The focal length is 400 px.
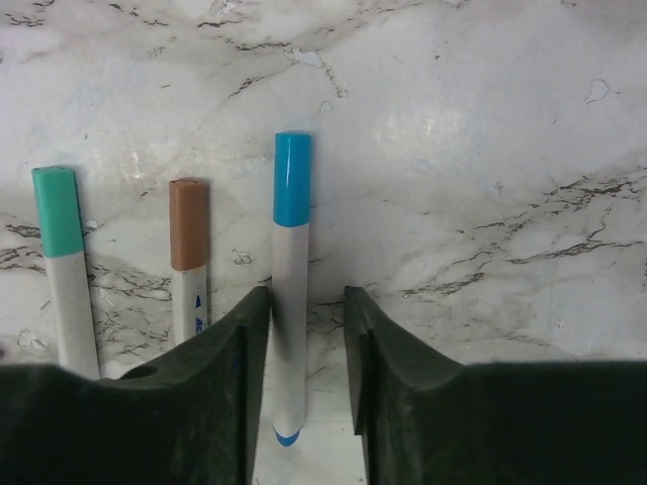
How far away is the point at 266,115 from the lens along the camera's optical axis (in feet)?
0.44

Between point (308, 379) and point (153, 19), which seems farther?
point (308, 379)

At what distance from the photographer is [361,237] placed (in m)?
0.15

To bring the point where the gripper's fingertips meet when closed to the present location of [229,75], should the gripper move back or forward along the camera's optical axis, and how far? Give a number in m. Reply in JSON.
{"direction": "back", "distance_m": 0.018}

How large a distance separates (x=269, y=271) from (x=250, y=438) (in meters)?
0.06

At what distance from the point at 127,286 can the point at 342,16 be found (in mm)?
124

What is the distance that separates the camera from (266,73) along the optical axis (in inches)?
5.14

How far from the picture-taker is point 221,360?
0.08 m

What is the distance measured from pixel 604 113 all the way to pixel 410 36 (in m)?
0.07

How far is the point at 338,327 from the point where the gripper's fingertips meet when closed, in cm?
2.0

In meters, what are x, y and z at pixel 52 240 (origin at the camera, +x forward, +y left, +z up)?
(0.138, 0.096, 0.001)

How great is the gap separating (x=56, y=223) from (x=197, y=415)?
0.11 meters

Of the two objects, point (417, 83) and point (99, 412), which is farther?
point (417, 83)

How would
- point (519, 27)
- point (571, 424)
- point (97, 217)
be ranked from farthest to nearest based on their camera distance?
1. point (97, 217)
2. point (519, 27)
3. point (571, 424)

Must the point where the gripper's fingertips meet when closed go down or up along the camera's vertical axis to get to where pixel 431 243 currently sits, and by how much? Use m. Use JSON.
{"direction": "up", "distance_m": 0.019}

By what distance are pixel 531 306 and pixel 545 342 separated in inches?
0.68

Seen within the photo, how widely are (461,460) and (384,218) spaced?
10.6 cm

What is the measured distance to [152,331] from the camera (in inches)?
6.27

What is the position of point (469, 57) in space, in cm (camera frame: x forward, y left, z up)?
(12.8, -4.7, 6.1)

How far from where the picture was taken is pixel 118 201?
0.14 meters

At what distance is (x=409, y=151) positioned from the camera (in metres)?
0.14

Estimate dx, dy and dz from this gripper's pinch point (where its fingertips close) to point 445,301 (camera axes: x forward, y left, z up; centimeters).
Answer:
(0.3, -5.3, -0.4)

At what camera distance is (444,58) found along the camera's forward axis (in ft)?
0.42

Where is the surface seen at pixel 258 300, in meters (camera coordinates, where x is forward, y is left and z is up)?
(0.130, 0.022, -0.018)

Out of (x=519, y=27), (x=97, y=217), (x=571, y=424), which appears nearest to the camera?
(x=571, y=424)

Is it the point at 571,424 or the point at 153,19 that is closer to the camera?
the point at 571,424

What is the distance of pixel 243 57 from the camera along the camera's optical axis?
129 mm
